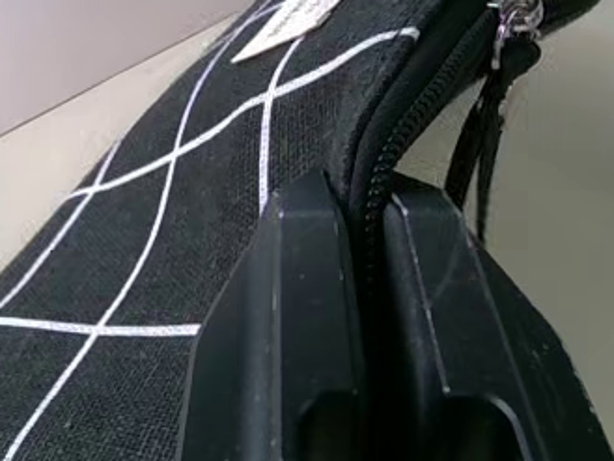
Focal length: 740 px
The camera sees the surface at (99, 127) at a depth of 7.9 inches.
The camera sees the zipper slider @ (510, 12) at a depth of 4.3 inches.
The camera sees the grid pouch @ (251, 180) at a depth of 4.8 inches.
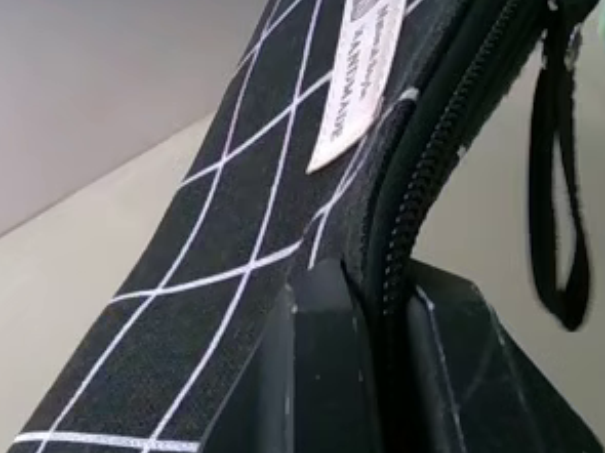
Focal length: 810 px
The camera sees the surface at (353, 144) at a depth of 5.3 inches.
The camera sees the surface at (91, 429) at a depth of 5.8 inches.
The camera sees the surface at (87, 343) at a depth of 7.0 inches.
